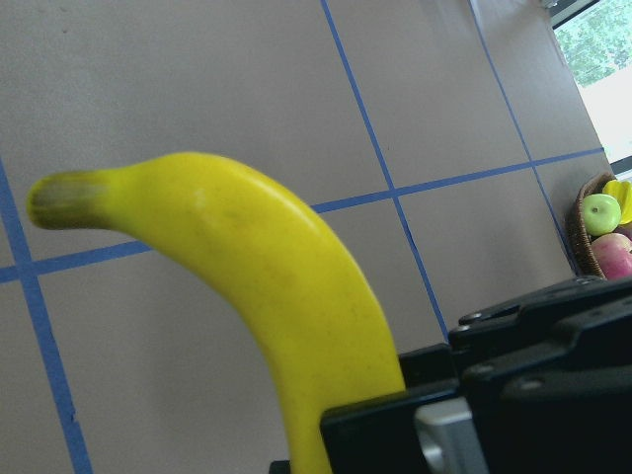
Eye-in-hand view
The wicker basket at (580, 239) lies at a distance from the green apple at (599, 207) of about 69 millimetres.
Looking at the green apple and the banana at (204, 209), the camera sits closer to the banana.
The green apple measures 63 millimetres across.
Relative to the camera, the wicker basket sits at a depth of 792 millimetres.
